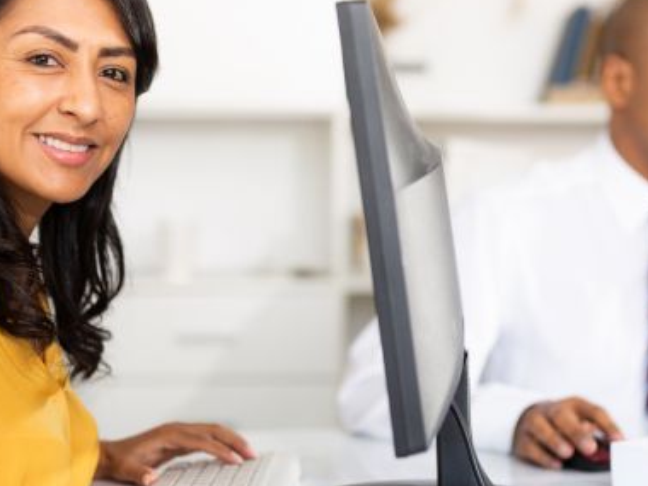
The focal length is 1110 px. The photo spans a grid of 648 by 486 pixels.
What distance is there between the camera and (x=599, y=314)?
2099mm

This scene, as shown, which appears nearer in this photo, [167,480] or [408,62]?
[167,480]

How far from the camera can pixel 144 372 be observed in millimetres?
2885

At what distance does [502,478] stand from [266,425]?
1.65 meters

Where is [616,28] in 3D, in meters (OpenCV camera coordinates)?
(0.65, -0.48, 2.49)

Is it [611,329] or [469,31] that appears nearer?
[611,329]

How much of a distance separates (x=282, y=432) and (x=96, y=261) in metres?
0.40

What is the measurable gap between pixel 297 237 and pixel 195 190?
326 millimetres

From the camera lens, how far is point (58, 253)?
1.51 m

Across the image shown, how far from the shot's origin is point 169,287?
2.89 m

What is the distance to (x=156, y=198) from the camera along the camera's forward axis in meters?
3.19

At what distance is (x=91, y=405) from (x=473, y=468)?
1.95 metres

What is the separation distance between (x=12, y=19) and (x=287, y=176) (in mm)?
1999

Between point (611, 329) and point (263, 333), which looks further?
point (263, 333)

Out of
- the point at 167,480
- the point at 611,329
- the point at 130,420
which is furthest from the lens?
the point at 130,420

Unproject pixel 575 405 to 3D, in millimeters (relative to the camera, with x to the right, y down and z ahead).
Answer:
(328, 211, 1452)

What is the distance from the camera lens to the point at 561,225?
2186mm

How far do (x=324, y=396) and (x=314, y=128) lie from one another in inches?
31.2

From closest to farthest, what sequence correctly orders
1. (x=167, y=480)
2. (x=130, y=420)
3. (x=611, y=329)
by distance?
(x=167, y=480), (x=611, y=329), (x=130, y=420)

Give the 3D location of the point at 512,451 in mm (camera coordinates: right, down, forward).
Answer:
(256, 282, 1508)

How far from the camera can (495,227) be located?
7.10ft

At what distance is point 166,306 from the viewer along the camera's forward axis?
2886 mm

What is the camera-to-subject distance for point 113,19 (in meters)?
1.30
